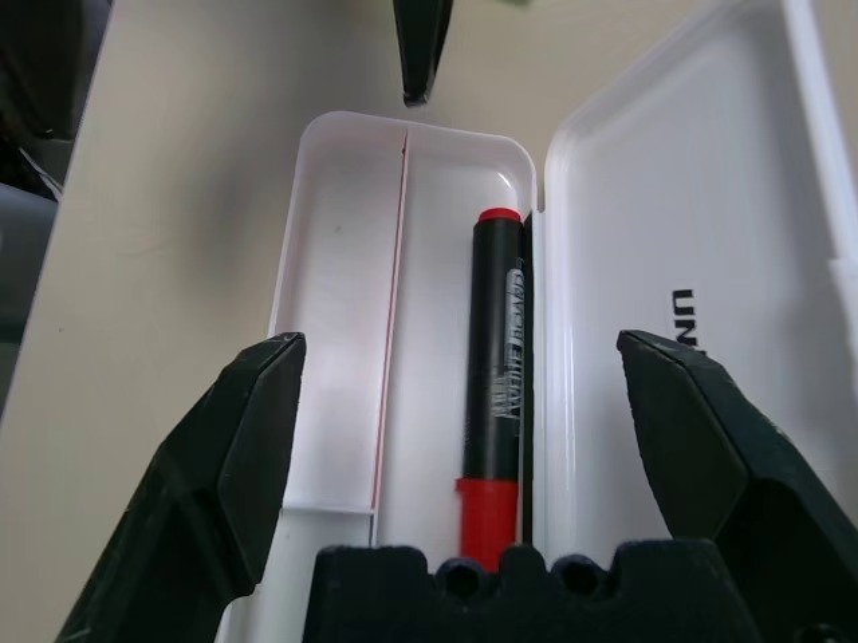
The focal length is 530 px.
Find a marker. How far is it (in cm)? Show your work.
Location: (494, 389)
Edges: (467, 387), (522, 390)
Span in pixels = sqrt((522 - 467)**2 + (390 - 387)**2) = 55 px
Actual span ~ 1.7 cm
Depth = focal length * actual span / span in pixels = 530 * 1.7 / 55 = 16.4 cm
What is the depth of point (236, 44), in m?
0.205
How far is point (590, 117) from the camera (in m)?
0.177
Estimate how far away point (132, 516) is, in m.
0.069
